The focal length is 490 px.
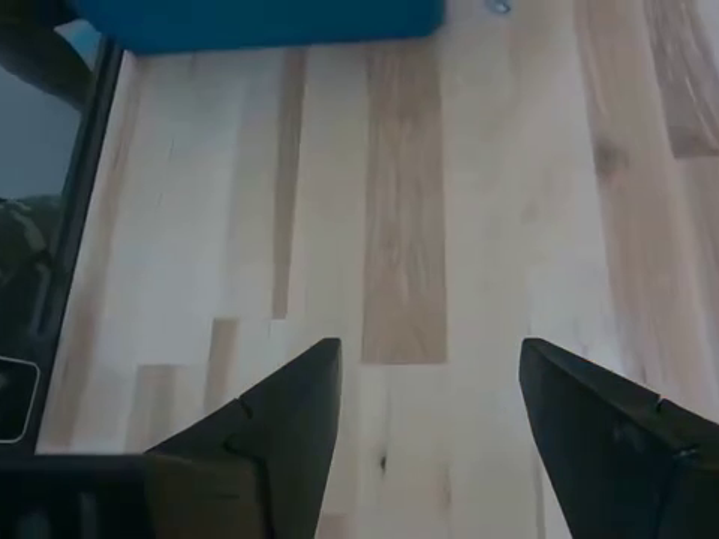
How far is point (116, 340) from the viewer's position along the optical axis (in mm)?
292

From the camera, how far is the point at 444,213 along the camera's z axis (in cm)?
28.0

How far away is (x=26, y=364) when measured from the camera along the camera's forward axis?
0.901ft

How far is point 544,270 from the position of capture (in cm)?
25.8

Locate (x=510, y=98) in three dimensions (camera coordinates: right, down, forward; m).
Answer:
(0.094, -0.107, 0.297)

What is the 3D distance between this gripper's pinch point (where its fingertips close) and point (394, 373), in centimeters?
15.2

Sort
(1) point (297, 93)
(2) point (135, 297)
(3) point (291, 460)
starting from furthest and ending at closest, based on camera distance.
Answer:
(1) point (297, 93), (2) point (135, 297), (3) point (291, 460)

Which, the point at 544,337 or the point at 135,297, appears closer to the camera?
the point at 544,337

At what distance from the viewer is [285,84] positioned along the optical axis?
331 mm

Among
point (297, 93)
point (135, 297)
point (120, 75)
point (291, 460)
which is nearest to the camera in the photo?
point (291, 460)

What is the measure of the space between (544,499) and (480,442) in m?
0.039

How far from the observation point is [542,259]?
0.855ft

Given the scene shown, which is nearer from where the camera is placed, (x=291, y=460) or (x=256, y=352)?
(x=291, y=460)

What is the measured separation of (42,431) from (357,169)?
23.6cm

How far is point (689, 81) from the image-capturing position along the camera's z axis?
0.279 m

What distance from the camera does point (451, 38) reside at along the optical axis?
1.050ft

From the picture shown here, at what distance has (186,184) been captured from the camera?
1.047 ft

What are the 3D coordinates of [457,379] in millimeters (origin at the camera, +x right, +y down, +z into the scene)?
(51, 57, 249)

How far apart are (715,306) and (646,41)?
17.2 cm

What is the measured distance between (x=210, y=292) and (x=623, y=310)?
0.230 m

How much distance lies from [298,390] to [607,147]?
0.874 ft

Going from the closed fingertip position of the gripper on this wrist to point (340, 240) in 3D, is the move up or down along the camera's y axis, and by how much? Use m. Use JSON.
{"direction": "up", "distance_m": 0.036}

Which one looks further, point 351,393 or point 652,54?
point 652,54

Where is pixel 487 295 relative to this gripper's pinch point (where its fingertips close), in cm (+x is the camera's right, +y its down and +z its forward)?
(5.3, -0.5, 15.1)

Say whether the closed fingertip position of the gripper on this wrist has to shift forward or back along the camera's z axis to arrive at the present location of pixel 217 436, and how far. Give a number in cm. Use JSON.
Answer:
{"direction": "back", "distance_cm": 4.5}

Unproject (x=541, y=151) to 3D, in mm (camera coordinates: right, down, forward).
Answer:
(108, -70, 282)

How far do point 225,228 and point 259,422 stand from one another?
0.250 metres
